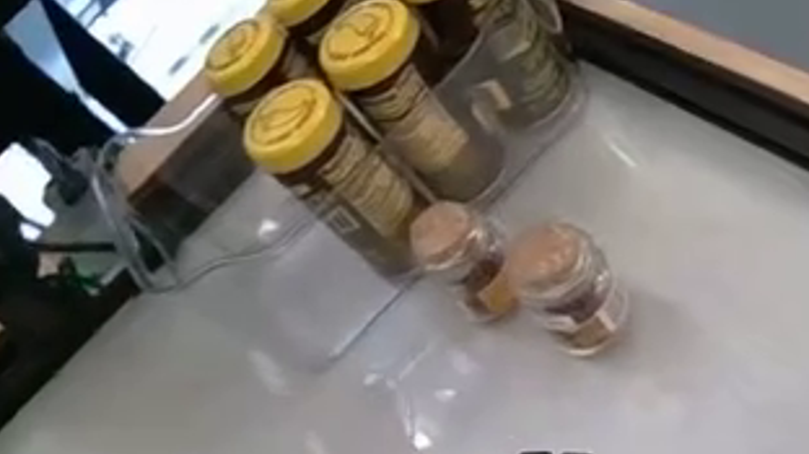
Q: real length of the tan-lidded jar at (455, 234)?
A. 111 millimetres
B. 62 millimetres
C. 199 millimetres
A: B
Q: In the real world, how wide is the tan-lidded jar at (455, 234)?
A. 19 millimetres
B. 35 millimetres
A: B
